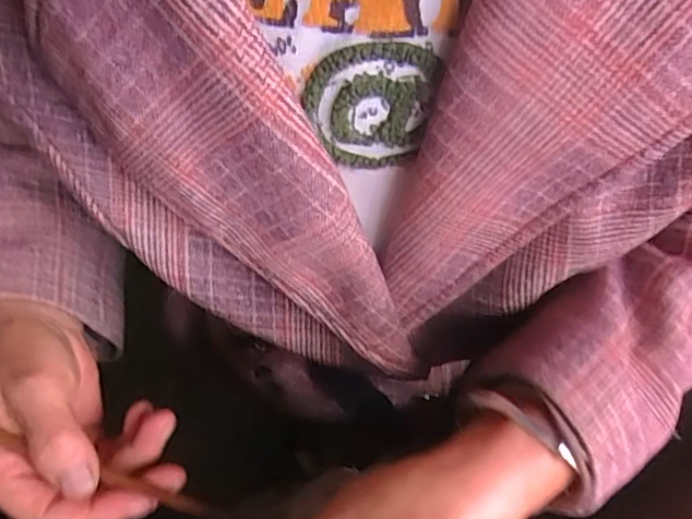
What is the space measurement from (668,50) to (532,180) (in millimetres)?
57

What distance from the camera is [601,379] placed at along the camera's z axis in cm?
24.2

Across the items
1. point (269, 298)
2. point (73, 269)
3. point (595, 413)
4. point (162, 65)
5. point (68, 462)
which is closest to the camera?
point (162, 65)

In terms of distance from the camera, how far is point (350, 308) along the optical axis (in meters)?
0.271

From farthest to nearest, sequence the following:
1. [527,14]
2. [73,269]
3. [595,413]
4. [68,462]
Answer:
[73,269] → [68,462] → [595,413] → [527,14]

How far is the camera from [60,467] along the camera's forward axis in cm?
25.9

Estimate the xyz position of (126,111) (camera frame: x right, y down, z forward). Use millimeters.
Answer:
(-75, -49, 221)

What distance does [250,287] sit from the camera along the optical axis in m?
0.295

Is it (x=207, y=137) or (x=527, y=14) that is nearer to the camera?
(x=527, y=14)

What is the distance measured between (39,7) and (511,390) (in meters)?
0.217

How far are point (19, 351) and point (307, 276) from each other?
0.143 metres

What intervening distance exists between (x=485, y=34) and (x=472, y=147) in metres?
0.037

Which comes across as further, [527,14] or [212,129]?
[212,129]

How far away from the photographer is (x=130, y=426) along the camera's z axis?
1.006 feet

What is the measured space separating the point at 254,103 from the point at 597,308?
16.5cm

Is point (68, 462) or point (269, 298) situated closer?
point (68, 462)

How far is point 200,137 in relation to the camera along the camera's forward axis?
0.224 metres

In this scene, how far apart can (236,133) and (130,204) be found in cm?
8.6

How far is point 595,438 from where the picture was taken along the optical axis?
0.232m

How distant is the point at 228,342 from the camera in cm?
46.0

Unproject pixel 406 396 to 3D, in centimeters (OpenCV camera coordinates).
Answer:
(4.9, 11.1, 47.7)

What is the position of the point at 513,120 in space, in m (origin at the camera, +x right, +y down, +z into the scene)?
(0.054, -0.043, 0.205)

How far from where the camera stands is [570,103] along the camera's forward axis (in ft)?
0.655
